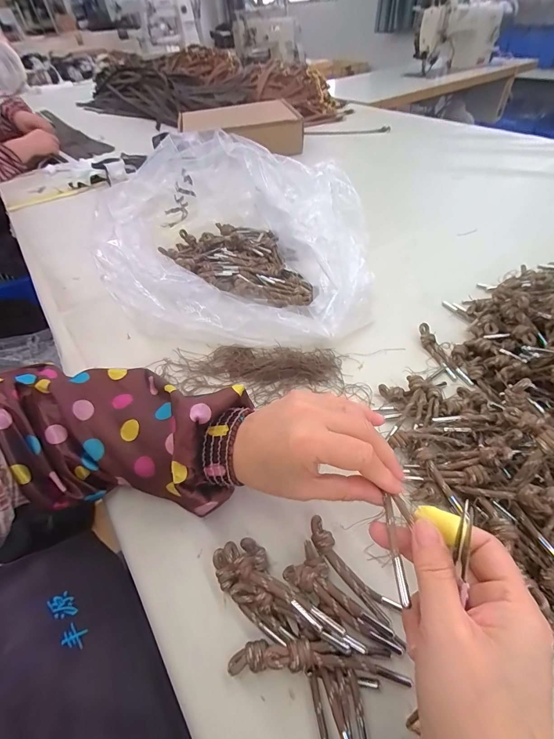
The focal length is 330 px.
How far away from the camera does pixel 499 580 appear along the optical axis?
0.172 meters

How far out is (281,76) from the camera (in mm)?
1166

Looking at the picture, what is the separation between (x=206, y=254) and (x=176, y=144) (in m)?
0.176

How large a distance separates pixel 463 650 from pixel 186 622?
0.610 ft

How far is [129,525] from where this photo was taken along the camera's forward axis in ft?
0.931

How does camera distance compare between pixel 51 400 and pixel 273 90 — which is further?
pixel 273 90

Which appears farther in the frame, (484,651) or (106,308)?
(106,308)

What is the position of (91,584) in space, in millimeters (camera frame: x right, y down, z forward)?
(-148, 171, 263)

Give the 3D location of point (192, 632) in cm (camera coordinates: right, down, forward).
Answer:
(-6.1, 18.8, 23.8)

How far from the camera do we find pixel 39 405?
0.279 meters

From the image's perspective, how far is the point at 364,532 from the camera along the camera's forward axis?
27.1cm

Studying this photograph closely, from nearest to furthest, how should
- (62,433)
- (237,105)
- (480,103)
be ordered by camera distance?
1. (62,433)
2. (237,105)
3. (480,103)

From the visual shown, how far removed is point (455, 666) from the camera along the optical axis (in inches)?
5.72

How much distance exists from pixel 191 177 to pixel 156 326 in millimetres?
269

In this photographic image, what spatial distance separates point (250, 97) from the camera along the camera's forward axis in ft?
3.731

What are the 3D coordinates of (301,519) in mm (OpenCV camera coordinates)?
(20, 124, 275)

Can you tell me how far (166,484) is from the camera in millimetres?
270

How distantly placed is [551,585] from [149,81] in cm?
205.0

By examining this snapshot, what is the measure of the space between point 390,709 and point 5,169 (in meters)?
1.367

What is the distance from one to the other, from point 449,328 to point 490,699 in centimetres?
37.7

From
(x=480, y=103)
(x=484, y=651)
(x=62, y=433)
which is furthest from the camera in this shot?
(x=480, y=103)

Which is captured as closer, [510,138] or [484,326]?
[484,326]

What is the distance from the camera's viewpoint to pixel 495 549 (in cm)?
18.3
